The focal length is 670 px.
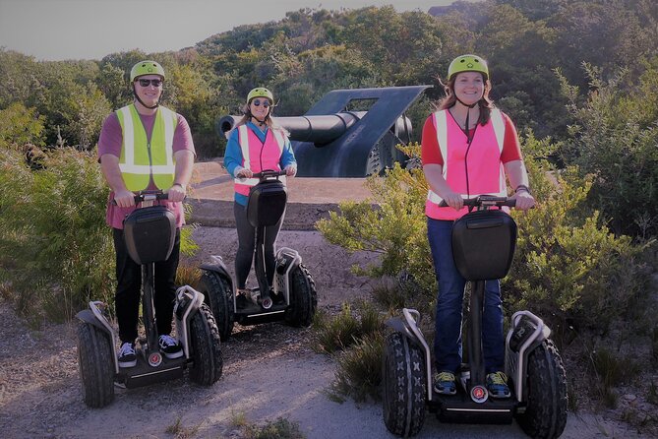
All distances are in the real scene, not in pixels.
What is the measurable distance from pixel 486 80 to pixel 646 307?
88.0 inches

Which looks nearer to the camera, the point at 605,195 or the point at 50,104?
the point at 605,195

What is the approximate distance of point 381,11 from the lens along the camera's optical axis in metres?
25.4

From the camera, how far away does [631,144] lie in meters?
5.56

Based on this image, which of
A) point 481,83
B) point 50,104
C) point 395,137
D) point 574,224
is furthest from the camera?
point 50,104

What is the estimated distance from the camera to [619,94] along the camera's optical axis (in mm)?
8656

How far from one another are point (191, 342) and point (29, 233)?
2.17 m

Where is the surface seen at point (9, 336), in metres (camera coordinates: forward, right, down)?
(5.20, -2.50, 0.91)

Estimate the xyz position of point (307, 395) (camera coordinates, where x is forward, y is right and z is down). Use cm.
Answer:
(386, -13, 102)

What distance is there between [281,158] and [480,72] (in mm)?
2200

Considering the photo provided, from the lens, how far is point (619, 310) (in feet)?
14.4

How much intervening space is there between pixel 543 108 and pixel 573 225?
11609 mm

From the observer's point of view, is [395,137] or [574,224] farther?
[395,137]

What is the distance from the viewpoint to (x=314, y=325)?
508cm

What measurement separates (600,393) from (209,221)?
4.39m

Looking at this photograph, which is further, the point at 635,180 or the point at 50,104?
the point at 50,104

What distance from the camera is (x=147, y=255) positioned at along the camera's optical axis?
11.9 feet

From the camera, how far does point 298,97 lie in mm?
18266

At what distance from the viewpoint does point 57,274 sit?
537 centimetres

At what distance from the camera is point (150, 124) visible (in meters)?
3.94

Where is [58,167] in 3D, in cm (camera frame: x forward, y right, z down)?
(546, -222, -42)

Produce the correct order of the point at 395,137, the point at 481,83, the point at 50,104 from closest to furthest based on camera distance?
1. the point at 481,83
2. the point at 395,137
3. the point at 50,104

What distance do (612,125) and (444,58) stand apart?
43.3 feet
